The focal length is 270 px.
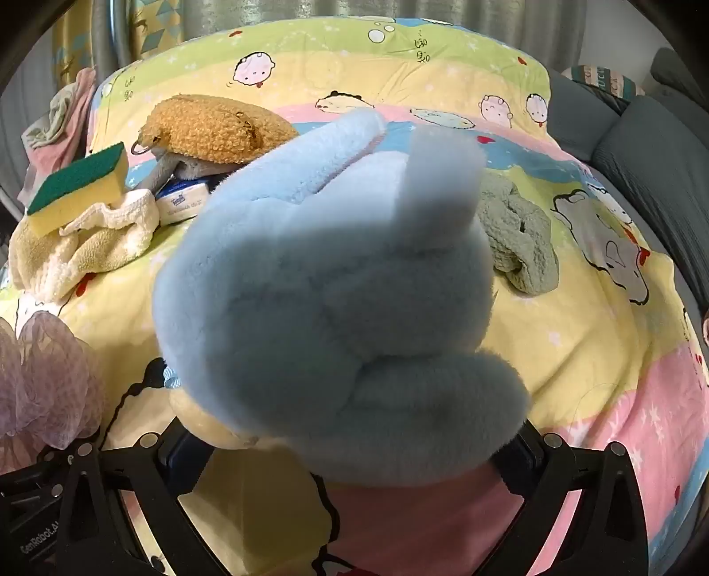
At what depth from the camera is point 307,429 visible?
0.059m

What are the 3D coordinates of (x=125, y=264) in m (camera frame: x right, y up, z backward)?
(-0.166, 0.028, -0.148)

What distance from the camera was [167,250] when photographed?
0.152 meters

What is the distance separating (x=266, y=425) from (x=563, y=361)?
5.46 inches

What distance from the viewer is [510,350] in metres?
0.115

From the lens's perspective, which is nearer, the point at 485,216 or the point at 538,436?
the point at 538,436

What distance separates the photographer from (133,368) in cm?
10.5

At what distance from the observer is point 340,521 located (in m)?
0.074

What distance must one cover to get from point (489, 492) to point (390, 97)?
1.687 ft

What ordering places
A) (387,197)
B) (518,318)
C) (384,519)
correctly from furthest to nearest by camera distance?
(518,318) > (384,519) > (387,197)

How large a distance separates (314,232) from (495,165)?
27.5 cm

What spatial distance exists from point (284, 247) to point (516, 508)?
12.1 cm

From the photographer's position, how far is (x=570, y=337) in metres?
0.116

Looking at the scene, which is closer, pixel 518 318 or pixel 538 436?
pixel 538 436

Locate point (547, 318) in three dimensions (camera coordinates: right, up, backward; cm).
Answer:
(10.9, -0.8, -12.4)

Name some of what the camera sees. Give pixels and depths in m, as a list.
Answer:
- crumpled green knitted cloth (519,235): 0.123 m
- small white tissue pack (184,202): 0.159 m
- pale blue plush toy (328,284): 0.053 m
- bed (576,337): 0.116 m

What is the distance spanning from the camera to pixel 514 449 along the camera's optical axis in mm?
68

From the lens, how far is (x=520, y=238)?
12.1cm
